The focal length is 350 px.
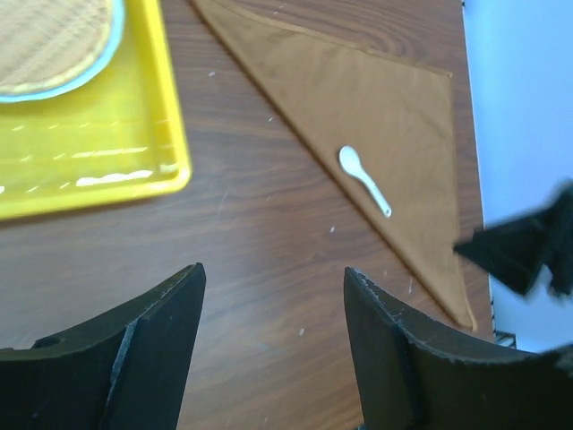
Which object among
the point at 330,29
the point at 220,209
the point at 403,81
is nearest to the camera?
the point at 220,209

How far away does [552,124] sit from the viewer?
61.4 cm

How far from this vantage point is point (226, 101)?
0.403 metres

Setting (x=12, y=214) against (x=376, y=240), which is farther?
(x=376, y=240)

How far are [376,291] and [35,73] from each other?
314mm

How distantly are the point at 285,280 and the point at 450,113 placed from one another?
444 mm

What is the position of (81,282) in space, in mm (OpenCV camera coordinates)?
(-196, 60, 322)

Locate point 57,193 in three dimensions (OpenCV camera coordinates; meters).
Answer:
(-0.181, -0.019, 0.267)

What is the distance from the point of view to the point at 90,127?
1.077ft

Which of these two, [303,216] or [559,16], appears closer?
[303,216]

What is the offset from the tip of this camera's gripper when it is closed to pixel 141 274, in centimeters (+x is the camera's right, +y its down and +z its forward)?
(-14.4, 3.2, 20.0)

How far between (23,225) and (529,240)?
0.428 metres

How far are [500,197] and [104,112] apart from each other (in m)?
0.710

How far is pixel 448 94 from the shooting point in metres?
0.626

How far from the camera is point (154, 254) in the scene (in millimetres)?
356

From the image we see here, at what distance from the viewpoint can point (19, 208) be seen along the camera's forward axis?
25.2 cm

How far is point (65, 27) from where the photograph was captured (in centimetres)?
28.9

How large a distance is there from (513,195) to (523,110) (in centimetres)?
16.1

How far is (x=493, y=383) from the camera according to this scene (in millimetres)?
46

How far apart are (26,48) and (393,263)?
19.54 inches

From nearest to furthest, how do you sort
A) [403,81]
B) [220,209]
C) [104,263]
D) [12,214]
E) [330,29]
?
1. [12,214]
2. [104,263]
3. [220,209]
4. [330,29]
5. [403,81]

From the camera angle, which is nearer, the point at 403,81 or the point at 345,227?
the point at 345,227

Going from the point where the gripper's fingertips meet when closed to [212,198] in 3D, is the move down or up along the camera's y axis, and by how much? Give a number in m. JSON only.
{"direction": "up", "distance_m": 0.046}

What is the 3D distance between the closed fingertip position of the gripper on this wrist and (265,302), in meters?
0.285

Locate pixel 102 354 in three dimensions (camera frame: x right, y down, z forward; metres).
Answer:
(-0.037, 0.027, 0.068)

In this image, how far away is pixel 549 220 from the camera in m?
0.267

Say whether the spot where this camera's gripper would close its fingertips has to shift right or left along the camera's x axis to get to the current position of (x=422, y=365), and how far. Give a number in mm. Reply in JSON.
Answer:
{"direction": "right", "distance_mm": 32}
